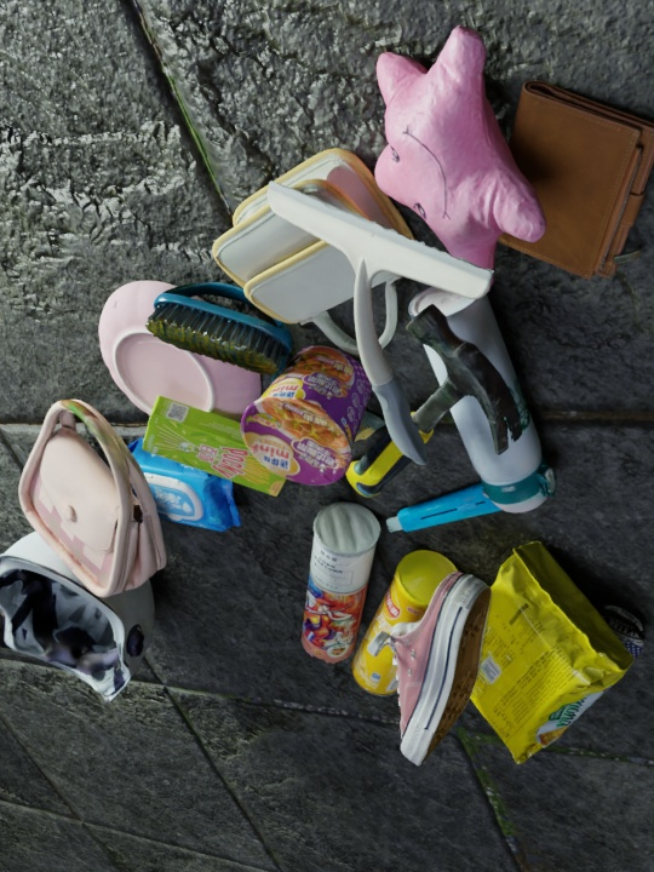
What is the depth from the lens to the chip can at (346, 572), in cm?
125.2
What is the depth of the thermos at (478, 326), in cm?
97.7
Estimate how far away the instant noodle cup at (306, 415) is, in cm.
105.3
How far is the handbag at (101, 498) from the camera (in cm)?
126.7
